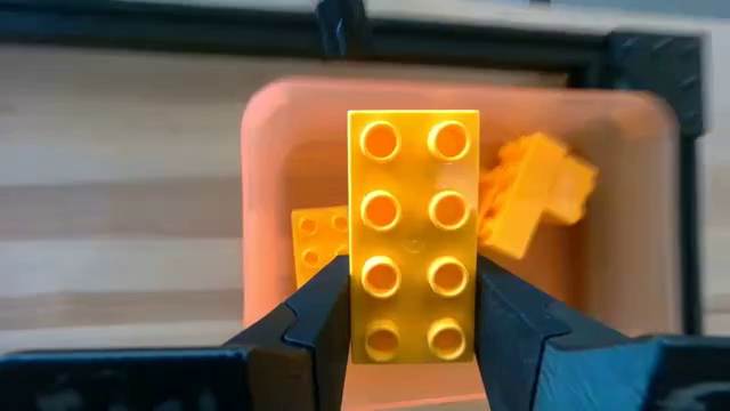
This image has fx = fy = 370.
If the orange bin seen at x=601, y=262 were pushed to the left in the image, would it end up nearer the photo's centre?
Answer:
Yes.
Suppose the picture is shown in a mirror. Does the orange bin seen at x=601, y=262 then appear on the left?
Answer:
Yes.
